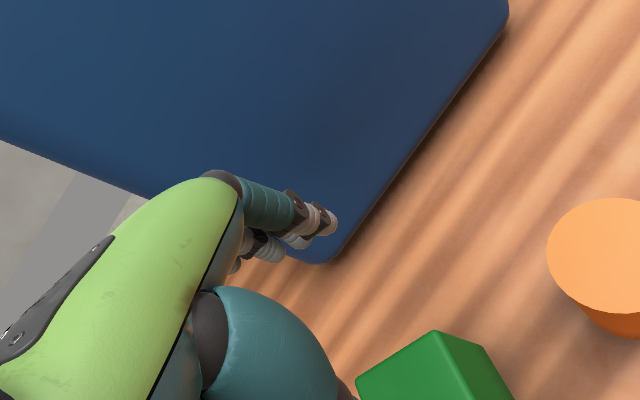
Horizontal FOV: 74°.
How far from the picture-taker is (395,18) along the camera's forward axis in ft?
1.06

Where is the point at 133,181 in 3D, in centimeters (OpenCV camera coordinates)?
(-12.2, -1.2, 27.6)

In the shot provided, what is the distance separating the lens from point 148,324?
81 mm

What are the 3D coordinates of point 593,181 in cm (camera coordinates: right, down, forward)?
(20.9, -1.4, 32.3)

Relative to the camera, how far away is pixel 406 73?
35.7 cm

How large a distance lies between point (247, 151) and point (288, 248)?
0.11 metres

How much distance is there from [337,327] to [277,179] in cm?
17.1

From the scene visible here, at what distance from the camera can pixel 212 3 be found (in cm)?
24.7

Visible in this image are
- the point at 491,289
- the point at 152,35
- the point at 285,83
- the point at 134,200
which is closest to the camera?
the point at 152,35

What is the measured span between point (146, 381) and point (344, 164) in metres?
0.30

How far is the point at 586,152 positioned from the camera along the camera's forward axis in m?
0.33

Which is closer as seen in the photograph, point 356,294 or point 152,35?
point 152,35

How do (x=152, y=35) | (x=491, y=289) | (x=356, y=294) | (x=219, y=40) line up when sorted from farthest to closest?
(x=356, y=294), (x=491, y=289), (x=219, y=40), (x=152, y=35)

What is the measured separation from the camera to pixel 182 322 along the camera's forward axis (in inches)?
3.43

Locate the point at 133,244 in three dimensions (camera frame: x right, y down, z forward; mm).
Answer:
(-44, 10, 99)

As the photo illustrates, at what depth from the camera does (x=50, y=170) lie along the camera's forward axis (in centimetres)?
337.5

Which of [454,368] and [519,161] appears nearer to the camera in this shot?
[454,368]

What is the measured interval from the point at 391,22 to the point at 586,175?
19.2 centimetres

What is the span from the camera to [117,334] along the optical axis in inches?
3.04

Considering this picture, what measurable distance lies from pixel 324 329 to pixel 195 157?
8.98 inches

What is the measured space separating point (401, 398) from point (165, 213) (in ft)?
0.70

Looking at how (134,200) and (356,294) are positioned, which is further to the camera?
(134,200)

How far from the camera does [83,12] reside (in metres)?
0.21
